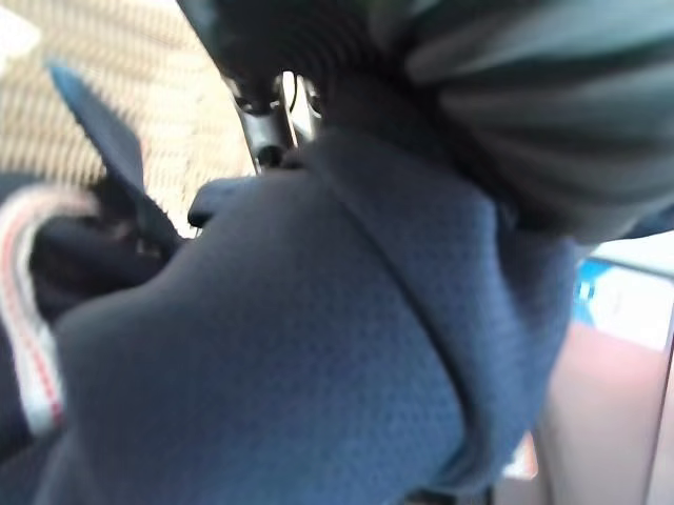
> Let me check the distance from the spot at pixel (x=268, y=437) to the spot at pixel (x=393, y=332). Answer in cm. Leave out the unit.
2.5
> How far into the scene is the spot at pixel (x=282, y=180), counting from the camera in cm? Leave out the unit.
6.6
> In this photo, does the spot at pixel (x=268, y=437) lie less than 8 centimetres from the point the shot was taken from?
Yes
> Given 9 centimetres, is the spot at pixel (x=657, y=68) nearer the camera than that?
Yes
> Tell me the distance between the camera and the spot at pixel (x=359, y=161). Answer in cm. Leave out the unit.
6.2
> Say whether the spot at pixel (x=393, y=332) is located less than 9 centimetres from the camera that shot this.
Yes
